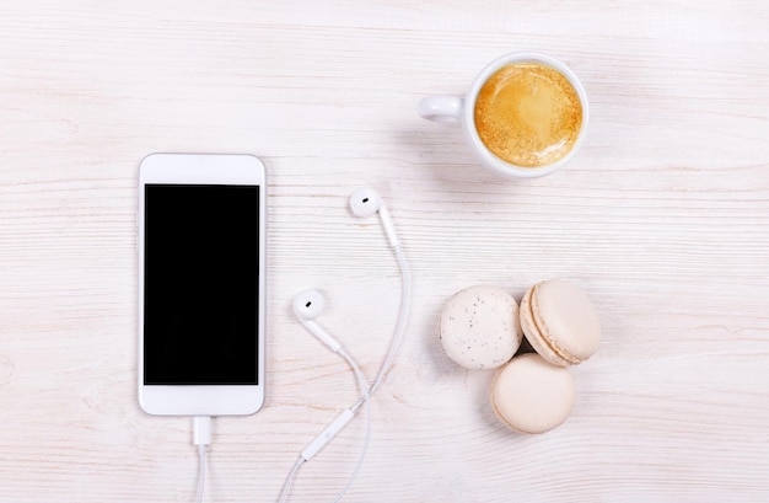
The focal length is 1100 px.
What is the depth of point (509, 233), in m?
0.60
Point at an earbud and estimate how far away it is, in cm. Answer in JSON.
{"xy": [312, 311], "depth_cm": 58.6}
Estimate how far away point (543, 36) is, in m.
0.60
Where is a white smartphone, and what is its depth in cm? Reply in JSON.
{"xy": [202, 284], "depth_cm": 58.6}
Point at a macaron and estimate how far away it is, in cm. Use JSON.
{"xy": [560, 322], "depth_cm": 56.3}
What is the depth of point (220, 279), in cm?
58.6
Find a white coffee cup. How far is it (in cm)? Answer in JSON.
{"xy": [468, 119], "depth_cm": 54.6}
